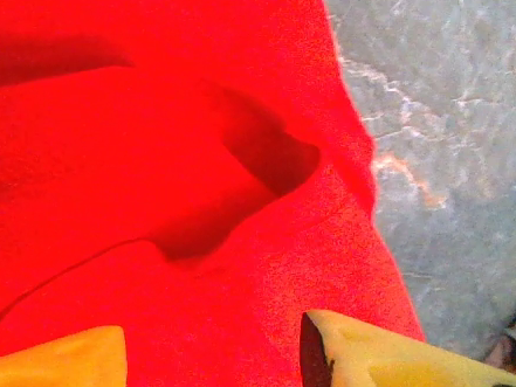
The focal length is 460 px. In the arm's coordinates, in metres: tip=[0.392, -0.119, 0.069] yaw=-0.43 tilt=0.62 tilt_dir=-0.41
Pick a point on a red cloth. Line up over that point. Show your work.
Red cloth: at (70, 165)
Where the gripper would land: (104, 223)
Offset right in the picture ≈ -0.007 m
Offset up in the picture ≈ 0.021 m
Picture right, in the arm's axes = (cos(yaw), sin(yaw)) = (cos(-0.43), sin(-0.43)) = (0.909, -0.417)
Picture up, in the arm's axes = (-sin(yaw), cos(yaw)) = (0.417, 0.909)
Move = offset right × picture right + offset up × picture up = -0.007 × (0.909, -0.417) + 0.021 × (0.417, 0.909) = (0.002, 0.022) m
Goal = tip + move = (0.392, -0.119) + (0.002, 0.022) = (0.394, -0.097) m
Distance to move = √(0.002² + 0.022²) = 0.022 m
Already lined up (within 0.02 m)? 0.022 ≥ 0.02, so no
